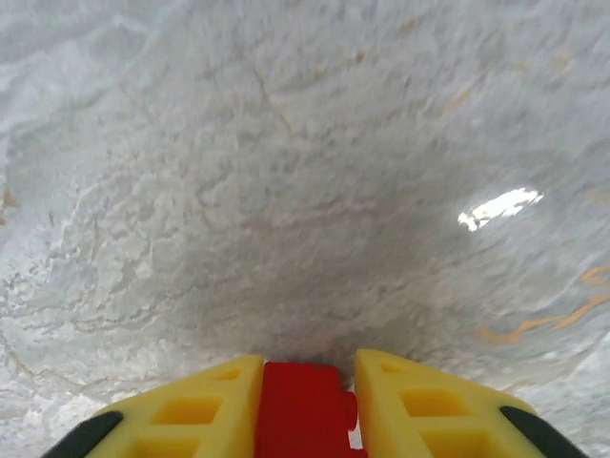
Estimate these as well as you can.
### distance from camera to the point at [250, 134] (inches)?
That's 3.1 in.

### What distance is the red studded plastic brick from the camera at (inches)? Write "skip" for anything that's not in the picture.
3.3 in, roughly.

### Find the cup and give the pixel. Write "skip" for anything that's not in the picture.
skip

